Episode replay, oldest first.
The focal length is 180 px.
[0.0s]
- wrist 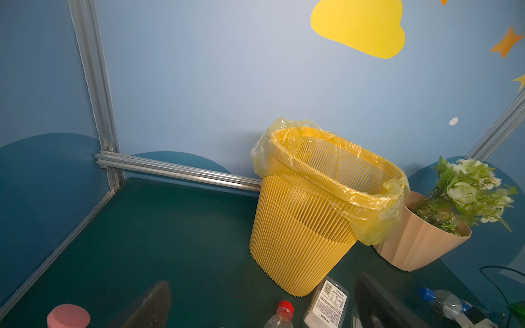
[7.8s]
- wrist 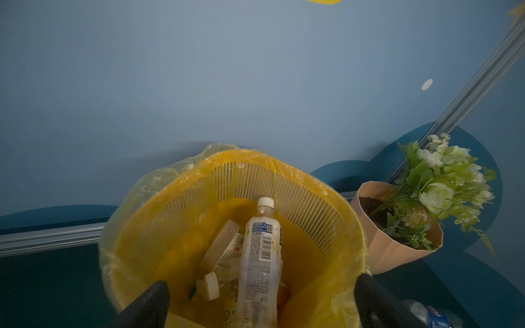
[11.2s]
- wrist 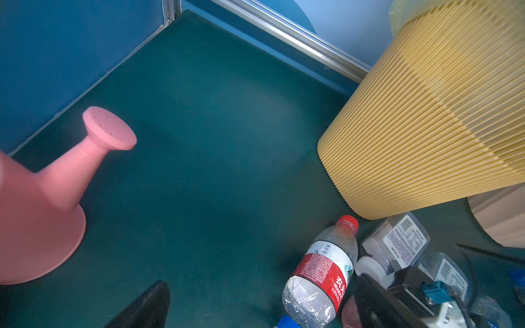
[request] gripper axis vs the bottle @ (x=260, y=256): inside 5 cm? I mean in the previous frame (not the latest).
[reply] no
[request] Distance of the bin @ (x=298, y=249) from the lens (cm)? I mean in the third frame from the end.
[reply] 36.1 cm
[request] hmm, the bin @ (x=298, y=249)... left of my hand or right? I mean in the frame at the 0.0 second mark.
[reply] right
